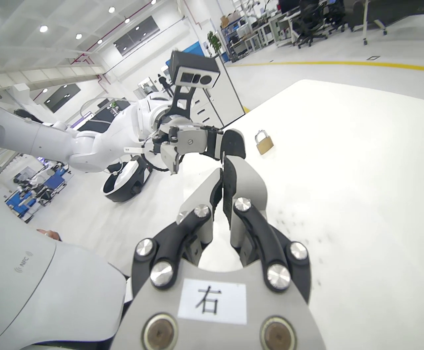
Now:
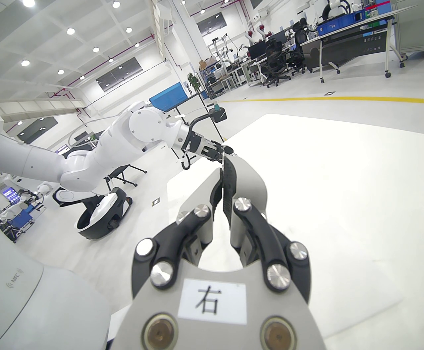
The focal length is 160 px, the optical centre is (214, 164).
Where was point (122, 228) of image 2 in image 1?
[143, 193]
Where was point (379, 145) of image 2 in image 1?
out of view
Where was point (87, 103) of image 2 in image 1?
[107, 68]
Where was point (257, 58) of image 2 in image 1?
[288, 12]
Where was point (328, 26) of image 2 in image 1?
out of view
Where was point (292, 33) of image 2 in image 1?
out of view
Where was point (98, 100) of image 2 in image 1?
[117, 65]
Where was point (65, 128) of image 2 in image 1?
[87, 95]
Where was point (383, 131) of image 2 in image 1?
out of view
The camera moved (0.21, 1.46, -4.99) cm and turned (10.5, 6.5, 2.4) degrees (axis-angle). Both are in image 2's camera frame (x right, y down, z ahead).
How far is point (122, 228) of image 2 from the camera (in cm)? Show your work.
In image 1: (143, 193)
Lens distortion: too large to triangulate
Depth ~ 215.1 cm
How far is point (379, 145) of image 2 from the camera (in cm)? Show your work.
In image 1: out of view, so can't triangulate
Depth ~ 31.7 cm
